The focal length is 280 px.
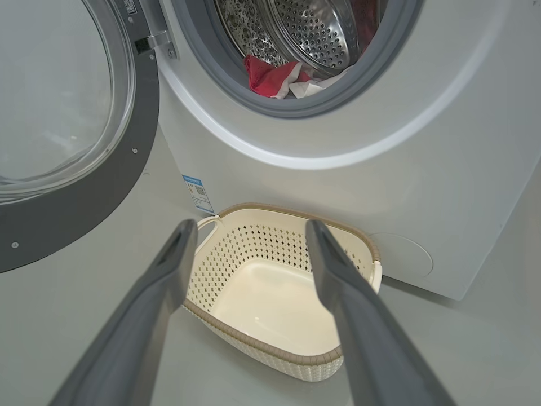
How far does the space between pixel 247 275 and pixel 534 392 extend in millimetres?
426

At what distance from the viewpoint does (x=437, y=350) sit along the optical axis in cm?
39.1

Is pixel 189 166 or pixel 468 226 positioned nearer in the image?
pixel 468 226

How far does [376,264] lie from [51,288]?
0.664m

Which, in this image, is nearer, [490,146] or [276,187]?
[490,146]

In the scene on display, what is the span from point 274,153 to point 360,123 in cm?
13.9

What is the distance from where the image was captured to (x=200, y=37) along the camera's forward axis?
1.348 ft

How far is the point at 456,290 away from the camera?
42.5 cm

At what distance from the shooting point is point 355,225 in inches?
17.30

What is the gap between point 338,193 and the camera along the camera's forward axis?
16.45 inches

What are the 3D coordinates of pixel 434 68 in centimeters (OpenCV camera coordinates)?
(15.7, -13.0, 28.8)

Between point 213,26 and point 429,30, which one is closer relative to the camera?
point 429,30

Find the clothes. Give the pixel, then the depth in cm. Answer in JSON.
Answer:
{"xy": [270, 79], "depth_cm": 44.4}

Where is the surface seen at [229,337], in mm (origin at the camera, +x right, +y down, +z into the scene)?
(-55, 181, 352)

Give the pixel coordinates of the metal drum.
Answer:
(320, 34)

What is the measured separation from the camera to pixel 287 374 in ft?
1.216

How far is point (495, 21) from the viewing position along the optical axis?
24.1 cm

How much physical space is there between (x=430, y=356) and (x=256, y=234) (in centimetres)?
31.8

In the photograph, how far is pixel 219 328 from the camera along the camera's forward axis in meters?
0.333
